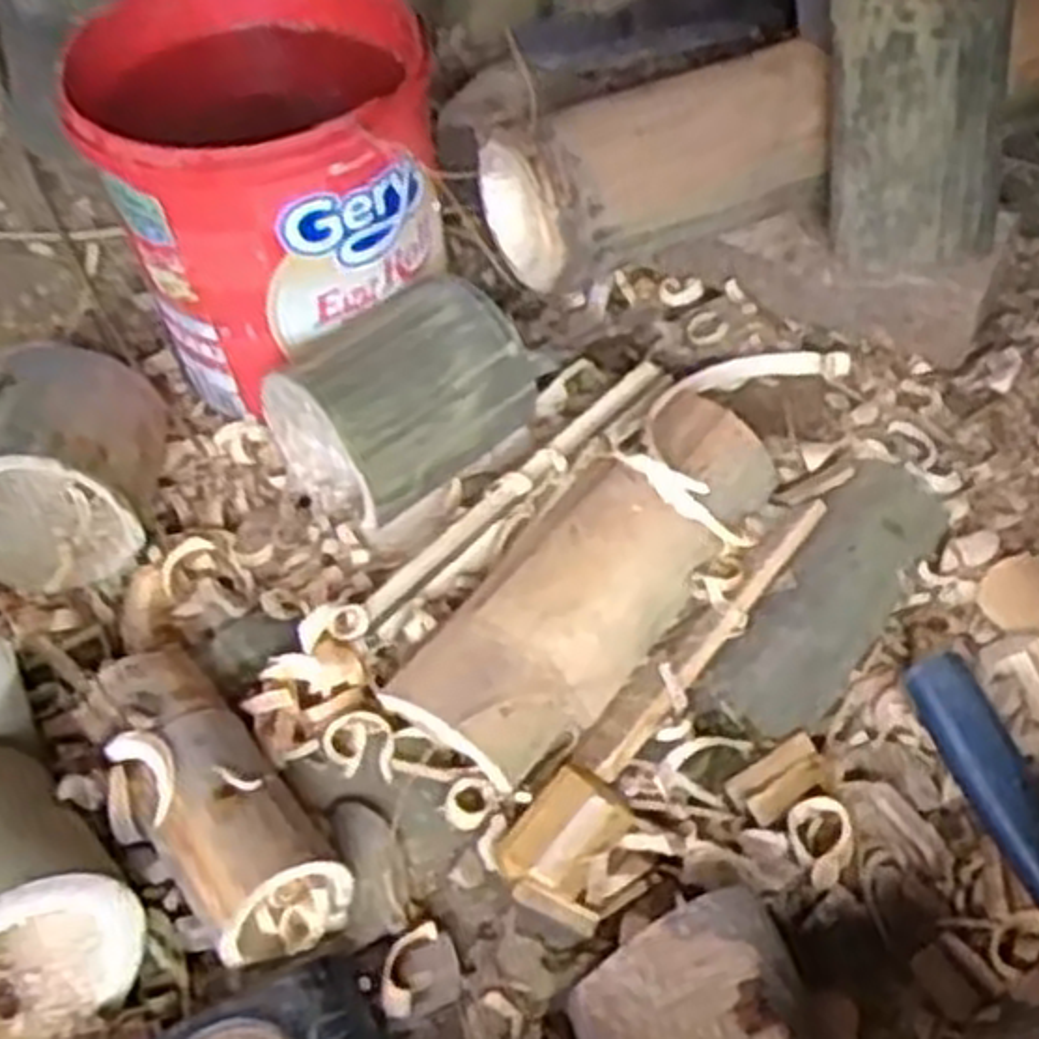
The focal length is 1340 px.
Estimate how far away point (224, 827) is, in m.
0.425
